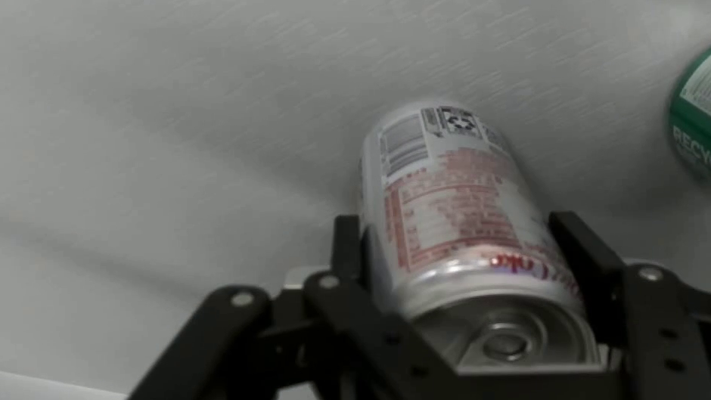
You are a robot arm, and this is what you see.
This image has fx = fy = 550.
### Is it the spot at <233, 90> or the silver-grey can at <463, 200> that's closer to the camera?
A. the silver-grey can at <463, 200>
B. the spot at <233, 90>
A.

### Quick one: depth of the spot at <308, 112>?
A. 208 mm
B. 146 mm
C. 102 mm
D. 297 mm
A.

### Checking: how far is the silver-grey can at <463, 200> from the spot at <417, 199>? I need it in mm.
12 mm.

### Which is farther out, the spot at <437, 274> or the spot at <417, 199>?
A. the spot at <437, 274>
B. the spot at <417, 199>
B.

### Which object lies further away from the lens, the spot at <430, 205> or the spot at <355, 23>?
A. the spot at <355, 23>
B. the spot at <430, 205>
A.

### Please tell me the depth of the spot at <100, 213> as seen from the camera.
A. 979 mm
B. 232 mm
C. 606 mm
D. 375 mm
B.

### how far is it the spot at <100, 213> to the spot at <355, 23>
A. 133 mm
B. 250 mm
A.

